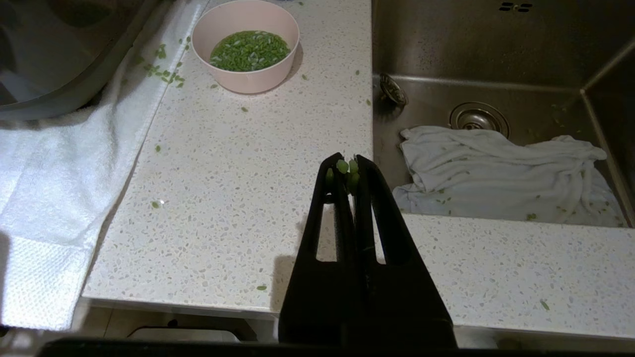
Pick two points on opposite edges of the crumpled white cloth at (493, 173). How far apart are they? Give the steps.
True span ≈ 39.9 cm
Endpoints: (408, 168), (607, 182)
Apparent span = √((607 - 408)² + (182 - 168)²) = 199 px
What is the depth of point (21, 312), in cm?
28.5
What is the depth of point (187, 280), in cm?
29.7
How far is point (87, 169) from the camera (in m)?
0.333
